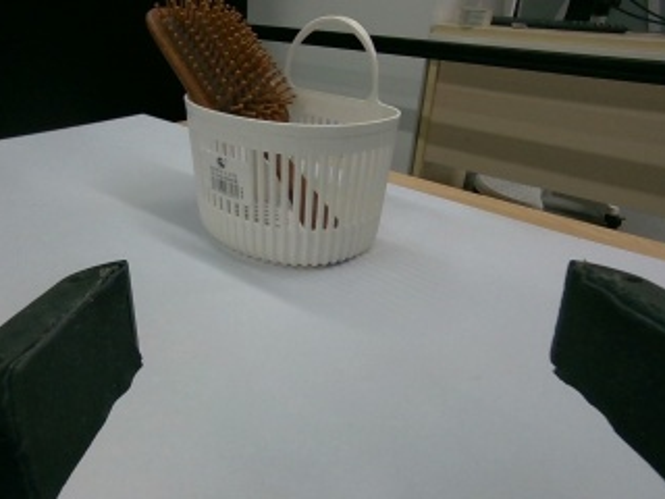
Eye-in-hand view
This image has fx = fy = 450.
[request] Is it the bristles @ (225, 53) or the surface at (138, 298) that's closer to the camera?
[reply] The surface at (138, 298), by the look of it.
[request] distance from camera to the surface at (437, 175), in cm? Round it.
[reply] 163 cm.
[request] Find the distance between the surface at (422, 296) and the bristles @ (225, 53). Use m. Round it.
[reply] They're about 0.23 m apart.
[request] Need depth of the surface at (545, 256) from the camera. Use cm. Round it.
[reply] It's roughly 36 cm from the lens.
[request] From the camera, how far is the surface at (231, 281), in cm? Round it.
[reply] About 29 cm from the camera.
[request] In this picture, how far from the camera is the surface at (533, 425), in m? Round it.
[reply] Its depth is about 0.21 m.
